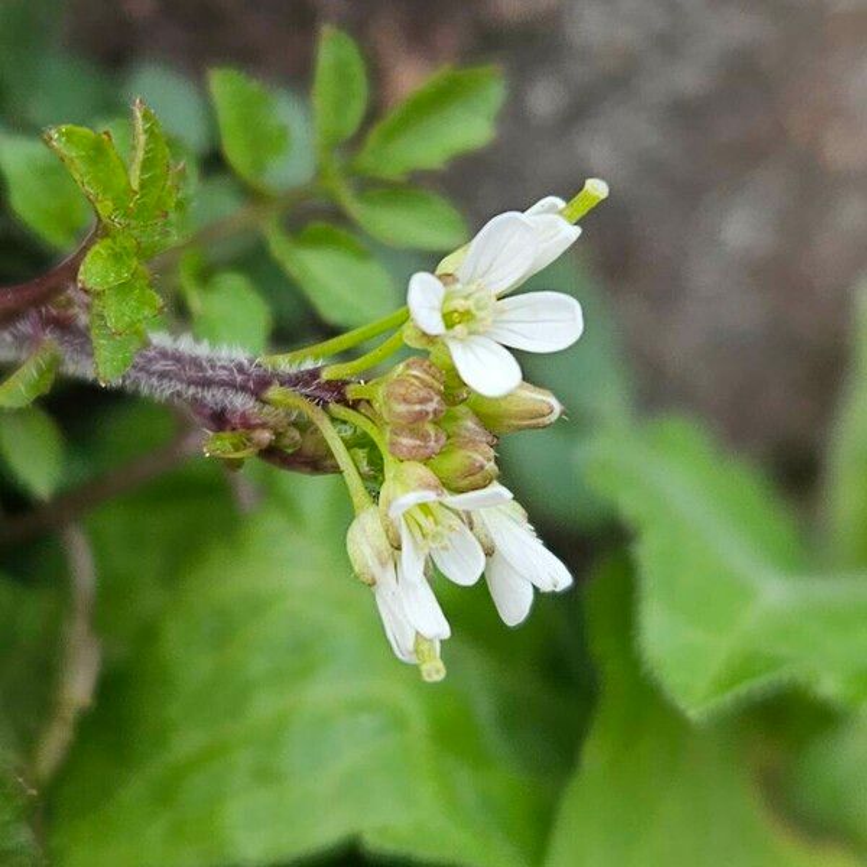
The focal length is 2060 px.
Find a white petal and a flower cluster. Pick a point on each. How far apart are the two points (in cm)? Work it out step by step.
White petal: at (536, 321), depth ≈ 6.9 cm
Flower cluster: at (461, 434), depth ≈ 6.8 cm
Gap in the image plane ≈ 0.5 cm
Depth gap = 6.9 − 6.8 = 0.1 cm
Total distance = √(gap in the image plane² + depth gap²) = √(0.5² + 0.1²) = 0.5 cm
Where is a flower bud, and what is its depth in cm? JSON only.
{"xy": [518, 409], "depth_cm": 6.9}
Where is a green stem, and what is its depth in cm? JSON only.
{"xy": [341, 340], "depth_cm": 6.9}
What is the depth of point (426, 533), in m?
0.068
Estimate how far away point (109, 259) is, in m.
0.070
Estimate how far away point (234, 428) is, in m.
0.069
